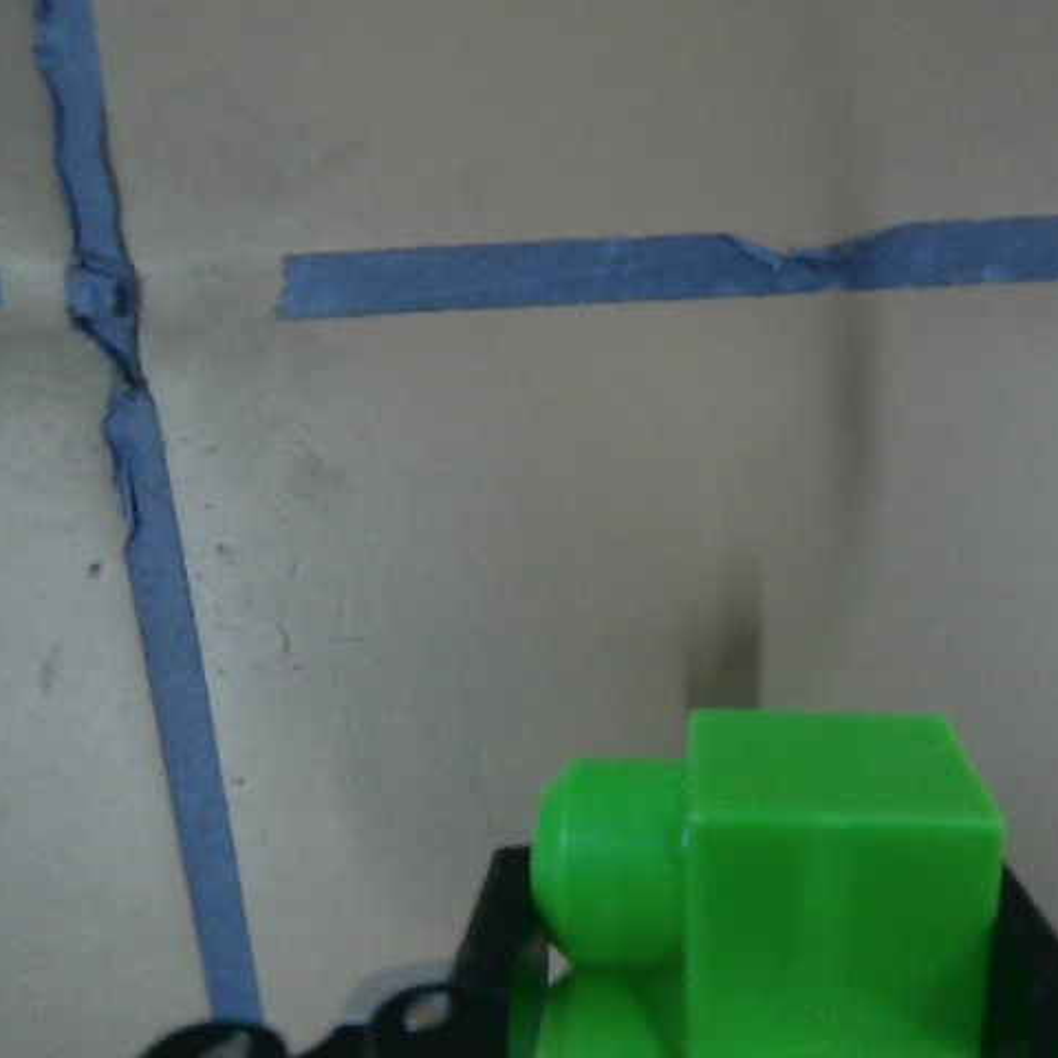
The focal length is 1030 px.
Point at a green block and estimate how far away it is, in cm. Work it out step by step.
Pixel: (807, 871)
Endpoints: (534, 883), (997, 883)
Span in the image = 997 - 534 = 463 px
Actual span ~ 5.5 cm
Distance from the camera = focal length * actual span / span in the image = 1030 * 5.5 / 463 = 12.2 cm
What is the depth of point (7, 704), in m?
0.19
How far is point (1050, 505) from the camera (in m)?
0.17
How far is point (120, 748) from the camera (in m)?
0.19
